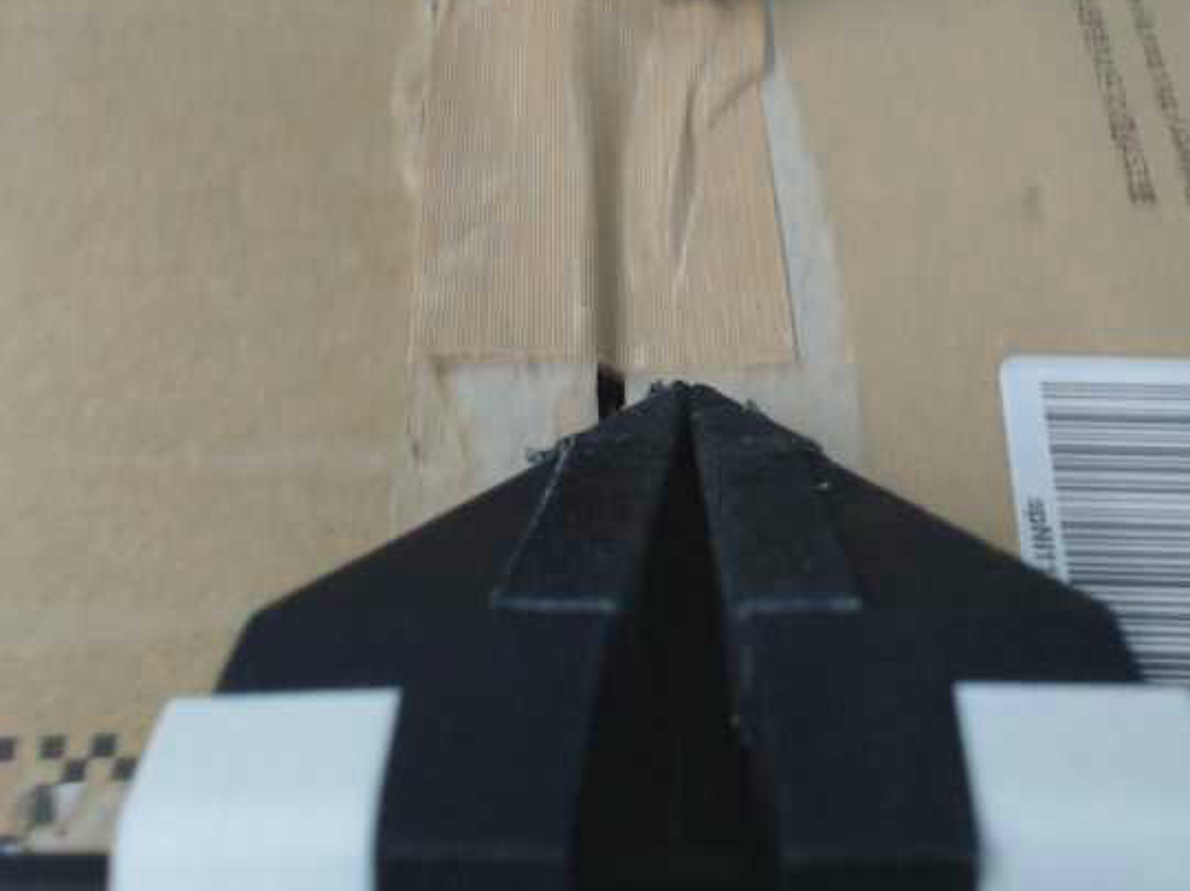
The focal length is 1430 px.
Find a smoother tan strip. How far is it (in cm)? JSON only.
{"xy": [599, 210], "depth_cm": 19.2}
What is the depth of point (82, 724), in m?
0.154
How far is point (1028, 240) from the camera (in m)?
0.196
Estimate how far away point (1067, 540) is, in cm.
17.1
